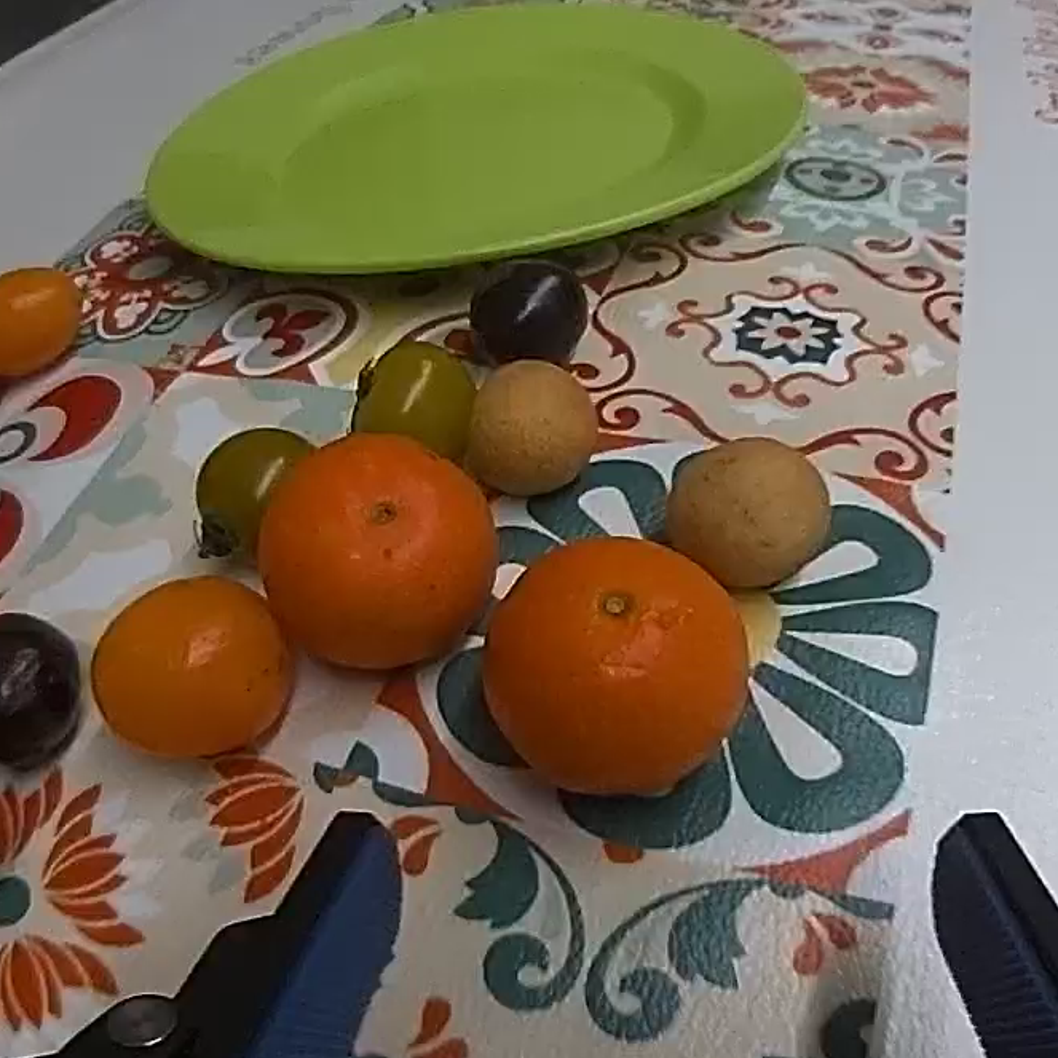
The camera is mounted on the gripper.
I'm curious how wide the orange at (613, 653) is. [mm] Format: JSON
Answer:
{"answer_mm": 38}
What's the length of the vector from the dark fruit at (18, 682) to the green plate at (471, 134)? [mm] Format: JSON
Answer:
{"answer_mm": 242}
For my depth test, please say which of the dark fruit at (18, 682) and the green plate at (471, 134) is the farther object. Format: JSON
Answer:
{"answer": "green plate"}
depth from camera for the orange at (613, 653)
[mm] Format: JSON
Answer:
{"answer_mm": 138}
